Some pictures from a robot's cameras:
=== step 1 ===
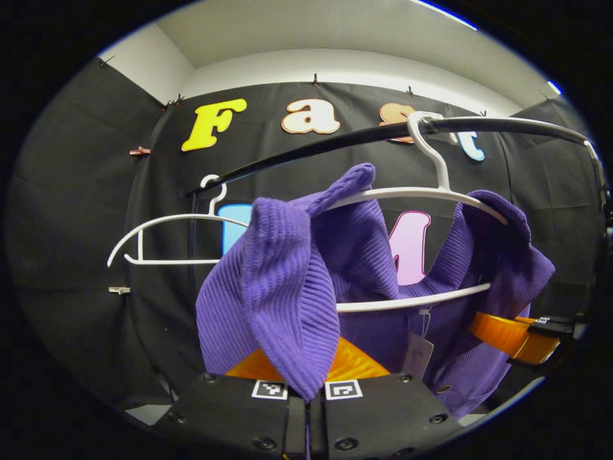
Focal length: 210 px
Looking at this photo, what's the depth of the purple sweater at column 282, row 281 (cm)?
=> 9.1
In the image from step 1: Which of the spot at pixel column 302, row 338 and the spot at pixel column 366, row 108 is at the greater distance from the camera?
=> spot at pixel column 366, row 108
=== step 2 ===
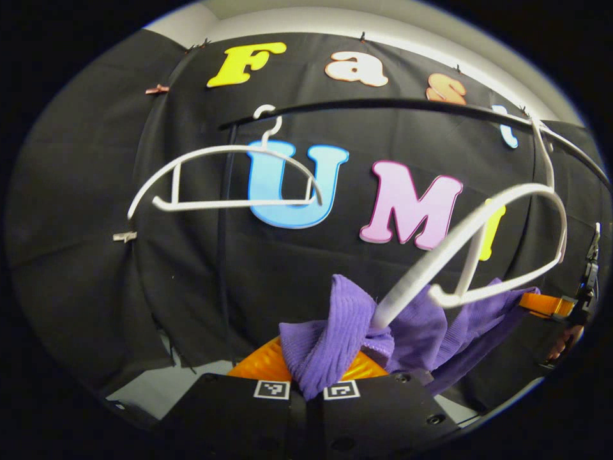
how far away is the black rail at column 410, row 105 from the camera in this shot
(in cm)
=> 16.6
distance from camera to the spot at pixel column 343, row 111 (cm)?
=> 57.5
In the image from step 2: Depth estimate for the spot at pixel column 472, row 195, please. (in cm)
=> 57.4
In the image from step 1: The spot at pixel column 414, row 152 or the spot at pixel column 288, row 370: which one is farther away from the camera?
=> spot at pixel column 414, row 152
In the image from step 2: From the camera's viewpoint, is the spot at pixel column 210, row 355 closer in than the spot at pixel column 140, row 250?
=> No
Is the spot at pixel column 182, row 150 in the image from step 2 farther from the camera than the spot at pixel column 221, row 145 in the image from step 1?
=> No
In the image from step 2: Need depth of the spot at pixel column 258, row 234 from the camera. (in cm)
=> 67.4
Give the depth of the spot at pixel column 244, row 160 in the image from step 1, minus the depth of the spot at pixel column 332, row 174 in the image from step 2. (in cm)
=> 11.4
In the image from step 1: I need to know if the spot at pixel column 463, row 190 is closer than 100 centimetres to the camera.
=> Yes
